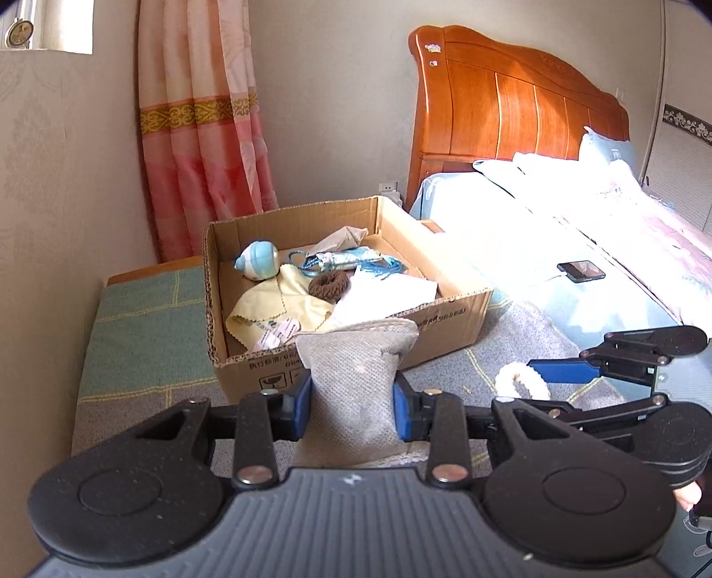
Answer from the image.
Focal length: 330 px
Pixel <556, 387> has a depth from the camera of 29.3cm.
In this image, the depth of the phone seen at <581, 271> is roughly 69.0cm.
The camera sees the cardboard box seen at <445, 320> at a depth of 28.5cm.
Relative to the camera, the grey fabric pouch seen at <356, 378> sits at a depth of 13.4cm.
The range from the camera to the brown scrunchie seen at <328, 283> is 36.4cm.
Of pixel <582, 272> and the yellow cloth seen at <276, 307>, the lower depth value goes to the yellow cloth seen at <276, 307>.
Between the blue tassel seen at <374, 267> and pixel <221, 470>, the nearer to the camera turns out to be pixel <221, 470>.
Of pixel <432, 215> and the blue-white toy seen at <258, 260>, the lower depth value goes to the blue-white toy seen at <258, 260>.
